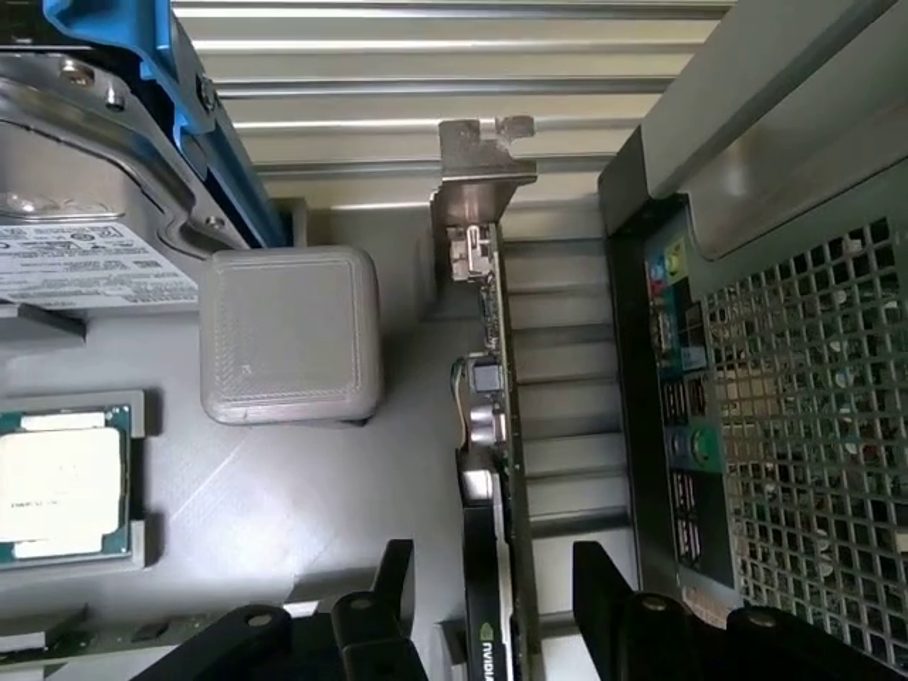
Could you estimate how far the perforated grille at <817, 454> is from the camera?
About 14.2 centimetres.

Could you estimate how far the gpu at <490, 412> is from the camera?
About 15.4 centimetres.

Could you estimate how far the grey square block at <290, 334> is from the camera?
About 8.6 centimetres.

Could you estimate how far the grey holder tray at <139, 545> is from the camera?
About 19.7 centimetres.

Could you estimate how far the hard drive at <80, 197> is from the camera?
About 11.6 centimetres.

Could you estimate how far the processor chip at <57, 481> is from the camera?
About 19.4 centimetres.

